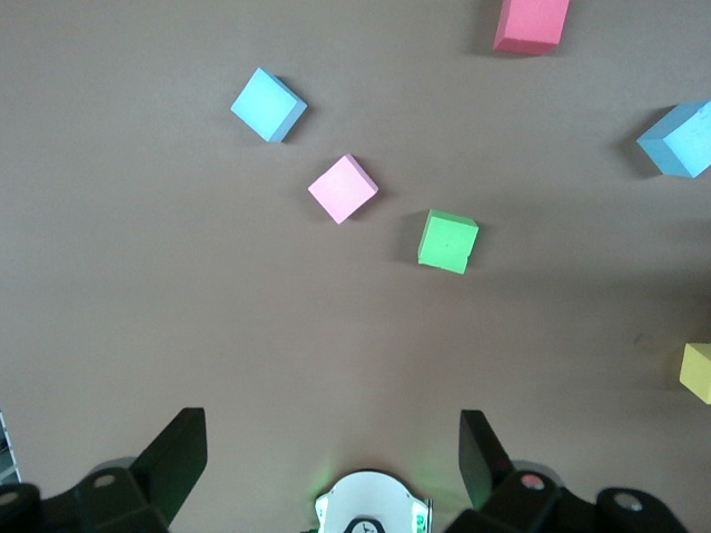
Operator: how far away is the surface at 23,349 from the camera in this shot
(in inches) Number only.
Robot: 28.2
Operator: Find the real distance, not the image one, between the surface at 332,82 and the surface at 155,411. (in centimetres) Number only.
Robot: 59.5
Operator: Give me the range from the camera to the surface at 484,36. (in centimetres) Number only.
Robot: 52.3
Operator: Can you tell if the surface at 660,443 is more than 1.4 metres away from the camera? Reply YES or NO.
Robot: NO
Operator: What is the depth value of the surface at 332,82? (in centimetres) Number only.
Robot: 55.6
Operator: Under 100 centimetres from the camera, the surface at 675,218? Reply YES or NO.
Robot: YES
